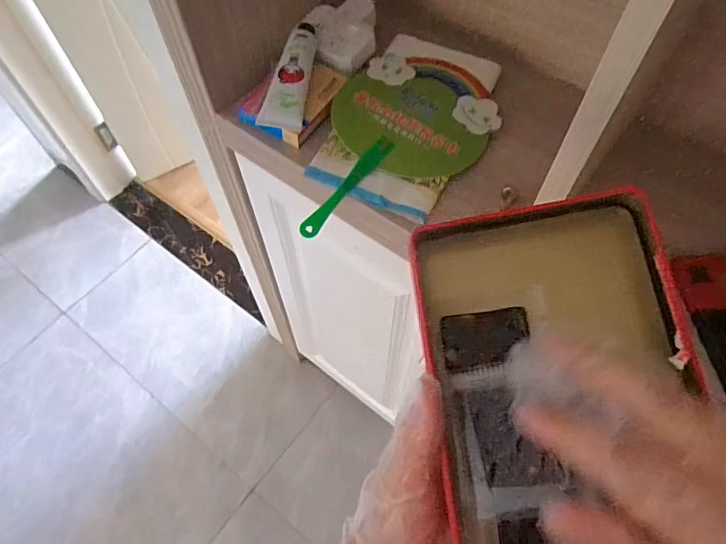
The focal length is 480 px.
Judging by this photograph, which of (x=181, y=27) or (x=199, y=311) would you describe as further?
(x=199, y=311)

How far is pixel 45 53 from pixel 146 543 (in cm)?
130.8

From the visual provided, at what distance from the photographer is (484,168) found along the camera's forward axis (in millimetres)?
545

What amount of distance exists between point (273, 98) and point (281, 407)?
0.963 m

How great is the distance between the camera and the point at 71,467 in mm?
1261

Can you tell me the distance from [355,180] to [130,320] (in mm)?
1224

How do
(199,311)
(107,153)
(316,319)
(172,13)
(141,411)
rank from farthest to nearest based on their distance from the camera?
(107,153), (199,311), (141,411), (316,319), (172,13)

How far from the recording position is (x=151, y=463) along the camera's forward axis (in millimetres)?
1260

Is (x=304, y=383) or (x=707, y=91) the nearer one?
(x=707, y=91)

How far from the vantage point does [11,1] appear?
1.194 meters

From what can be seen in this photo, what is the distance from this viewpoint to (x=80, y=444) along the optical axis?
4.253 feet

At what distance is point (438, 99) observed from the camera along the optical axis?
1.922 feet

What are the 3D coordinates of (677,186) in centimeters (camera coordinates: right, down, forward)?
(36.4, -9.9, 56.1)

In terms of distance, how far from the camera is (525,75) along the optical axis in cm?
60.6

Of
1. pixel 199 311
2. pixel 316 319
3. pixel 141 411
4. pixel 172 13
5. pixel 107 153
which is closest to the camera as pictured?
pixel 172 13

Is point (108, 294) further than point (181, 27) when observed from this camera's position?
Yes

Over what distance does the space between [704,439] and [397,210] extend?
392 millimetres

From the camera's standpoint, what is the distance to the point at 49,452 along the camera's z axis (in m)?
1.285

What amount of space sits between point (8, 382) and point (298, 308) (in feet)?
3.194

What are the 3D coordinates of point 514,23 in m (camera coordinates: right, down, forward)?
(0.188, -0.309, 0.601)

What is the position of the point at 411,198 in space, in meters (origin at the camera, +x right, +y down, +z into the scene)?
(0.052, -0.079, 0.521)

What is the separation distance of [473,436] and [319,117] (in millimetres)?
446

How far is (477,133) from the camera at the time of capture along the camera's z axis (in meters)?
0.565
